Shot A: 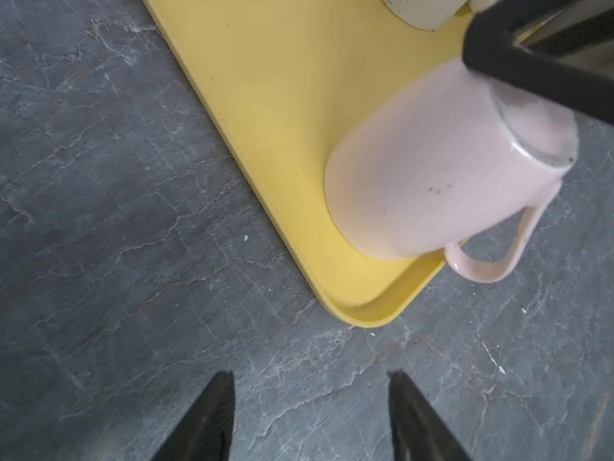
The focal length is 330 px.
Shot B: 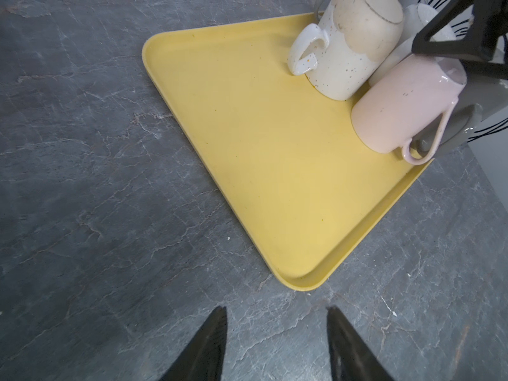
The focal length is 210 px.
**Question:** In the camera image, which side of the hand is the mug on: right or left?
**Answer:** right

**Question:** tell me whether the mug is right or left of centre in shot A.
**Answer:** right

